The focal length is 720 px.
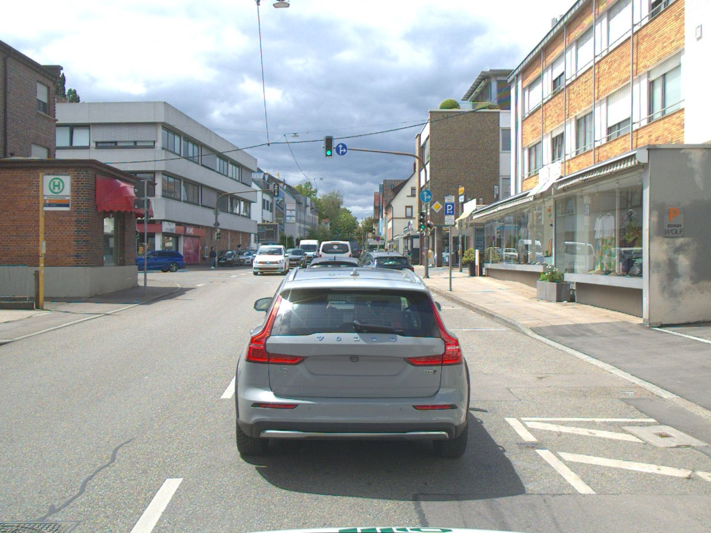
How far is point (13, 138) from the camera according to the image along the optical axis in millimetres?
31745

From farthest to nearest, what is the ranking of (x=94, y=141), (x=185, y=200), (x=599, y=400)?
(x=185, y=200), (x=94, y=141), (x=599, y=400)

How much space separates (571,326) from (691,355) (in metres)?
3.90

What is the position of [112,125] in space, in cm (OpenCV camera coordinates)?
(-1917, -1055, 5656)

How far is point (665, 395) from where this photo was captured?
27.5 ft

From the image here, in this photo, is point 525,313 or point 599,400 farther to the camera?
point 525,313

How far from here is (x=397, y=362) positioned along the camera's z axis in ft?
16.4

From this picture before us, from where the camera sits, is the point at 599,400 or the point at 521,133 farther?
the point at 521,133

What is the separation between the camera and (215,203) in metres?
71.4

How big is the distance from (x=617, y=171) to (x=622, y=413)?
31.4 ft

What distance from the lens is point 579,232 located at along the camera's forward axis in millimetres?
19812

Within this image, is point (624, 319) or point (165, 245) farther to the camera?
point (165, 245)

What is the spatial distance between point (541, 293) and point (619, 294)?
196 inches

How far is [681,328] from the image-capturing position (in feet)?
44.8

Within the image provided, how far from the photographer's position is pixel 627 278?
15.6 metres

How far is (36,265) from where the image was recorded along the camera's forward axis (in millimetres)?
23009

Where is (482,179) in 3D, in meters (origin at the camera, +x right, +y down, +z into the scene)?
(9.25, -6.02, 52.09)

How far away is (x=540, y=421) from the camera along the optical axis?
7.15 meters

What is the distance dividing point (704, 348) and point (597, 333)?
2.58 metres

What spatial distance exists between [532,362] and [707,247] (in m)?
5.61

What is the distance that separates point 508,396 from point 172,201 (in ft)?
176

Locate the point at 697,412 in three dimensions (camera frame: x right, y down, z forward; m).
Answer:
(3.57, 1.45, 7.47)

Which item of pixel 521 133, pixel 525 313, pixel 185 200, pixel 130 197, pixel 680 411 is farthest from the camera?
pixel 185 200
